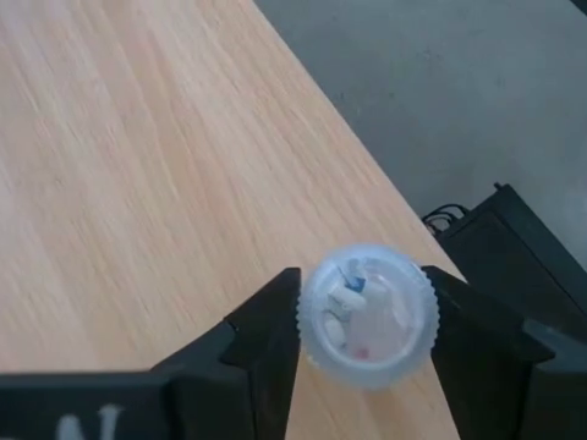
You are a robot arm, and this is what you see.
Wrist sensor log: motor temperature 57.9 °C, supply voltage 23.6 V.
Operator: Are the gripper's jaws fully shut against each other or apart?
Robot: Apart
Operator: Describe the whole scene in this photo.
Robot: A black gripper holds a round, pale translucent container over a light wooden surface with a visible grain. Beyond the edge of the surface is a plain grey floor, with a black boxy object and some dark cables at the right.
Operator: How far does the pale translucent bottle @ (365, 314) lie from the point of view of this shot (centimetres)? Reply in plain English.
Robot: The camera sees the pale translucent bottle @ (365, 314) at a depth of 8.6 centimetres.
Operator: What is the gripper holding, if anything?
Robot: It is holding a round, pale translucent container with a ridged rim between its black jaws.
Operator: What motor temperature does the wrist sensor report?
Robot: The motor temperature is reported as 57.9 °C.
